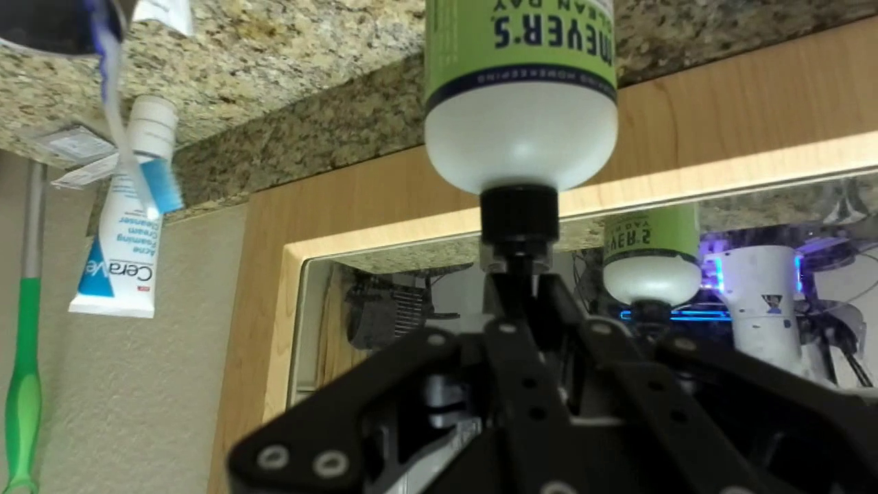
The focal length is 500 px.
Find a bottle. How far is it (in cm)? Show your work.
Pixel: (522, 130)
Endpoints: (424, 136), (616, 136)
Span in the image = 616 - 424 = 192 px
True span ≈ 6.3 cm
Depth = focal length × true span / span in the image = 500 × 6.3 / 192 = 16.4 cm
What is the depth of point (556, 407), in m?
0.091
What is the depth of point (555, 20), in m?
0.153
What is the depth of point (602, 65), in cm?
15.9
